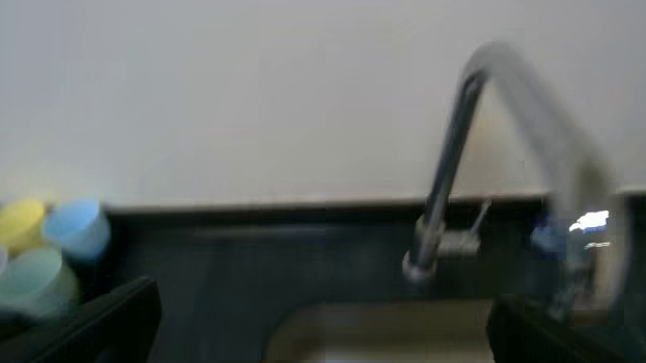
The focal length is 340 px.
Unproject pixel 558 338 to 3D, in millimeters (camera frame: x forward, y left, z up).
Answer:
(71, -50, -33)

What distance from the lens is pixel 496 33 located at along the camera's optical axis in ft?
1.29

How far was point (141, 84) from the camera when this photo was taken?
0.42 m

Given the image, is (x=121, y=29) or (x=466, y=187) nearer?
(x=121, y=29)

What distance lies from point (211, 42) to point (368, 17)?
18.0cm

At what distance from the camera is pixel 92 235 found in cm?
49.8

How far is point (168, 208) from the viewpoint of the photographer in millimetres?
563

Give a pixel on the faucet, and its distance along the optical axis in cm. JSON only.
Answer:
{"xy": [449, 150], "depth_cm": 36.3}

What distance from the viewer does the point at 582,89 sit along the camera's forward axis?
1.453 ft

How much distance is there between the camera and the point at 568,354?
67mm

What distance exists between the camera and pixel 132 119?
1.504ft

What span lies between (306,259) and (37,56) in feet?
1.41

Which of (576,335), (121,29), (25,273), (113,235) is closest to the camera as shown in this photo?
(576,335)

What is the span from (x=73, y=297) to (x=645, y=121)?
2.733 feet

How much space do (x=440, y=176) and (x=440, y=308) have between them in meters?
0.20

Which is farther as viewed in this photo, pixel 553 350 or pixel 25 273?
pixel 25 273

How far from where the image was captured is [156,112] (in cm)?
45.2

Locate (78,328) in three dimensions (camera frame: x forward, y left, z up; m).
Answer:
(0.069, 0.050, -0.030)
